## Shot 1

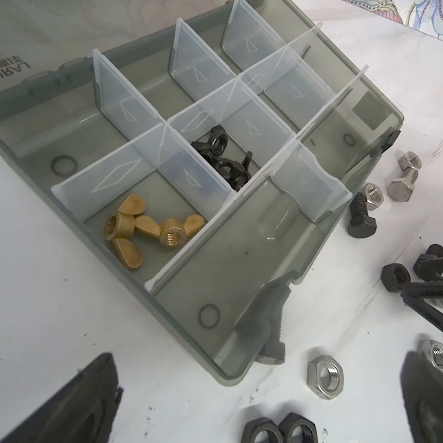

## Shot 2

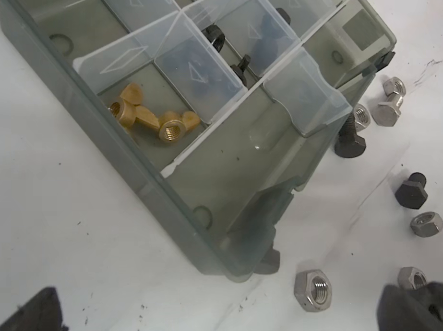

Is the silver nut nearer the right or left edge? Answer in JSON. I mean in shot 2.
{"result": "right"}
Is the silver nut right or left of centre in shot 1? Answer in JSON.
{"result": "right"}
